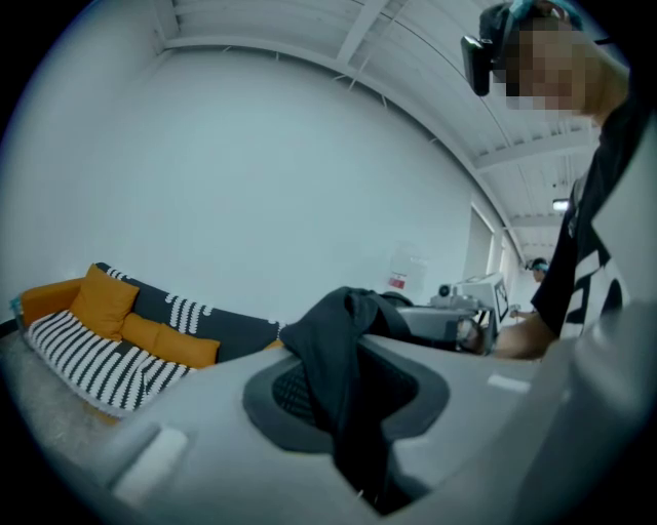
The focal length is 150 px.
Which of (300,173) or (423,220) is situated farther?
(423,220)

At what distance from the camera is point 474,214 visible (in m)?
2.026

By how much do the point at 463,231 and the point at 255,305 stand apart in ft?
7.895

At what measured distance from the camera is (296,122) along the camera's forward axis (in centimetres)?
89.1

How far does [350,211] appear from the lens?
1.082 metres

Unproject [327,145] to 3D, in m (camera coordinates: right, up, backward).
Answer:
(-0.050, 0.850, -0.987)

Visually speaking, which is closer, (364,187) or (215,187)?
(215,187)

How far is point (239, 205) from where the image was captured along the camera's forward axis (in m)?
0.826

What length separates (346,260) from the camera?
3.591 ft

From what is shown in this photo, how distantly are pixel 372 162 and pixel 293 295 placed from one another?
1187 mm

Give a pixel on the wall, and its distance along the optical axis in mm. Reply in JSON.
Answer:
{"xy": [257, 155], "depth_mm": 830}

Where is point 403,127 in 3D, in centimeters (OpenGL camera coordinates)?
(71.7, 138.0, -123.5)

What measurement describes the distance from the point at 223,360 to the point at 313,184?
123.5cm

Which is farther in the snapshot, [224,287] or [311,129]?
[311,129]

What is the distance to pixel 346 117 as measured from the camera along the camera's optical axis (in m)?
1.016

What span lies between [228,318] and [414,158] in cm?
204.5

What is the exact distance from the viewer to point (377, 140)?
112.7 cm

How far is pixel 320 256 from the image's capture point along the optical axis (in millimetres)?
1027
